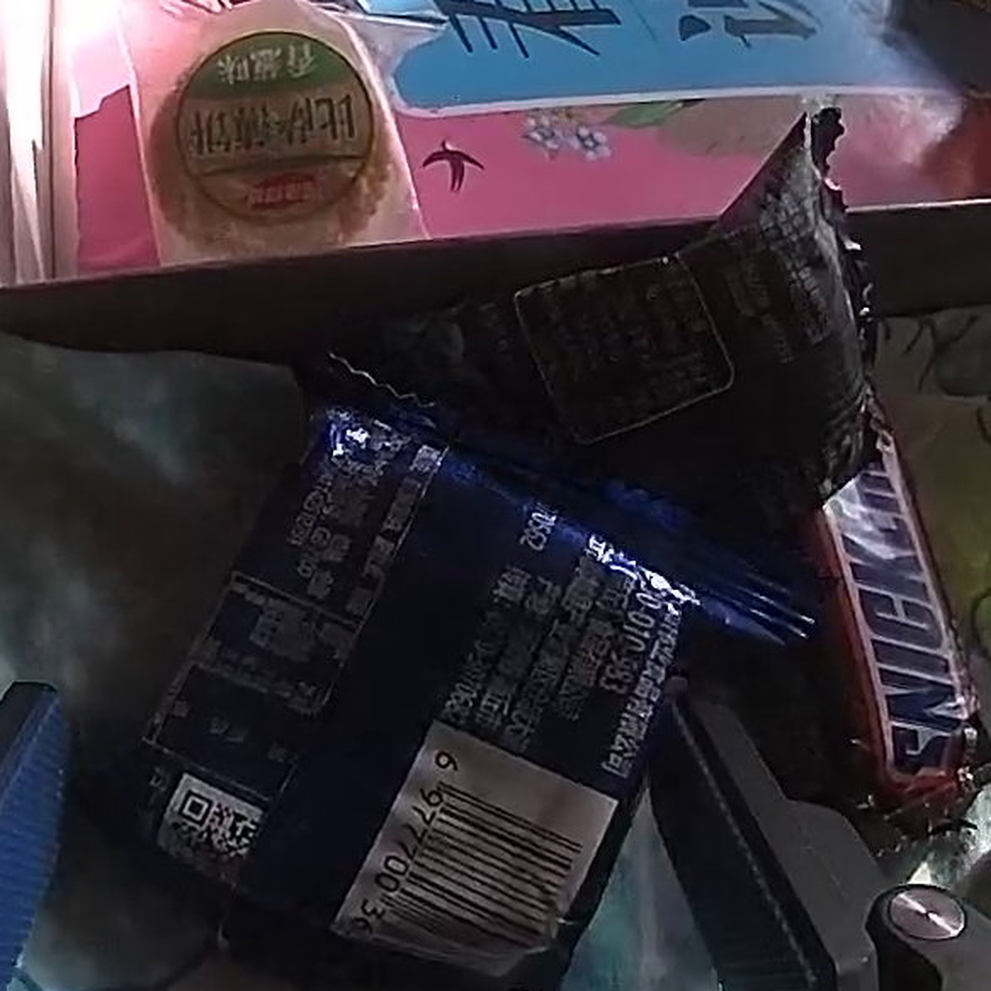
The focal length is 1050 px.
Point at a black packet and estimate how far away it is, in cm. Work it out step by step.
Pixel: (699, 374)
Edge pixels: (603, 267), (736, 541)
Span in pixels = √((736 - 603)² + (541 - 267)²) = 305 px
Real span ≈ 3.6 cm
Depth = focal length × real span / span in pixels = 1050 × 3.6 / 305 = 12.4 cm
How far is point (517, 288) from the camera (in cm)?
12.9
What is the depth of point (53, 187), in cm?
16.5
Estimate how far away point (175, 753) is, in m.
0.104
